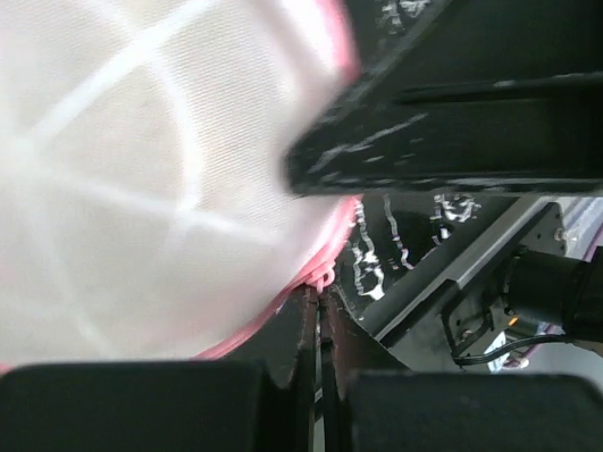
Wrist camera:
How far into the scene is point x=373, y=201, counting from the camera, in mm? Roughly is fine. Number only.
314

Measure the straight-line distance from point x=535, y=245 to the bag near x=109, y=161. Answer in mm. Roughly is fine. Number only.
425

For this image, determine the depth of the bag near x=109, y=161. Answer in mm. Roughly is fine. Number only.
113

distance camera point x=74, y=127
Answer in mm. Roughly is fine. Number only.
111

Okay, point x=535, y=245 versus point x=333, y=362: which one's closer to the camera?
point x=333, y=362

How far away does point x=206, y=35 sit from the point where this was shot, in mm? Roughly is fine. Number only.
113

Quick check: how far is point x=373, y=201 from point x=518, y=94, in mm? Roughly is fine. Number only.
215

